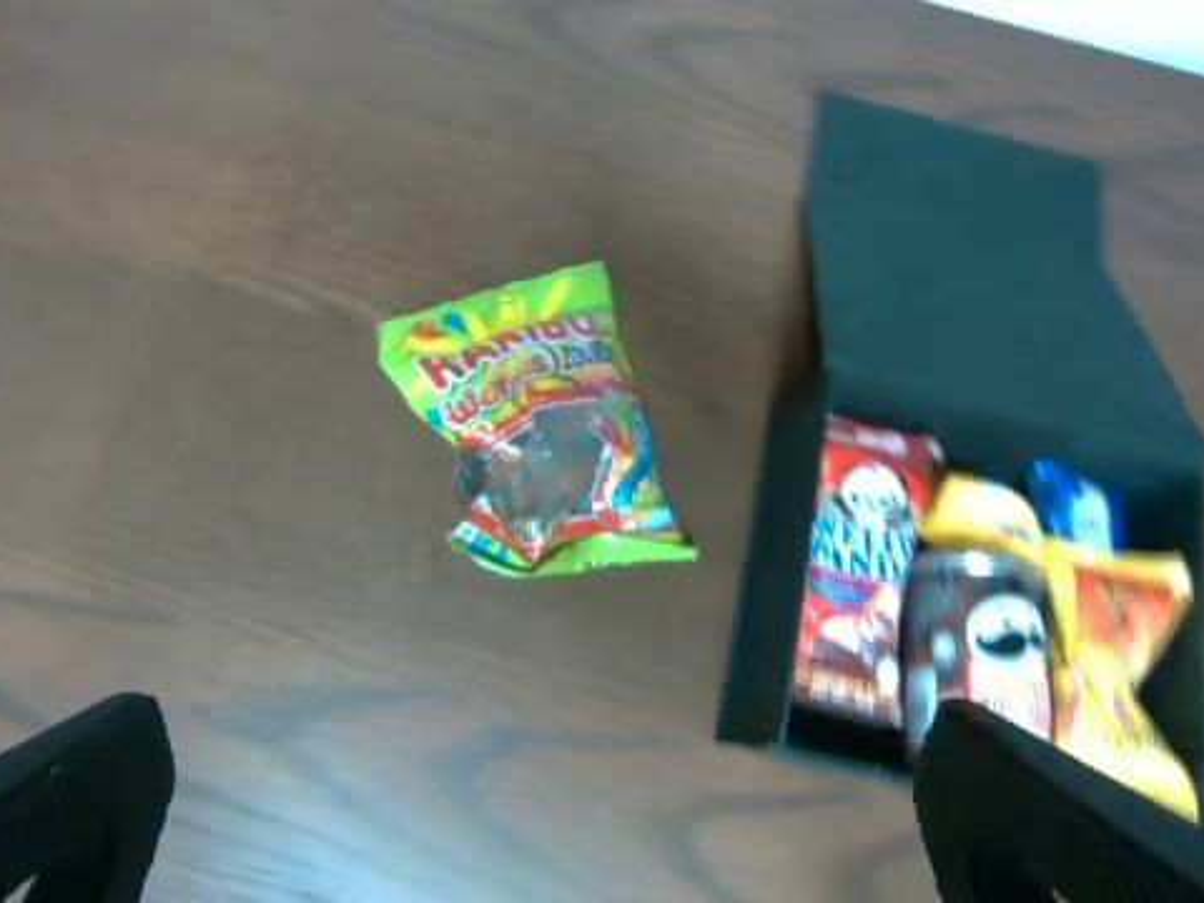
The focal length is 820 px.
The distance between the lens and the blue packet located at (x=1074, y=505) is 41.8 cm.
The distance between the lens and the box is 42.7 cm.
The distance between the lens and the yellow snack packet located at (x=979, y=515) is 40.0 cm.
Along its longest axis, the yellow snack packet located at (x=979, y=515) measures 5.2 cm.
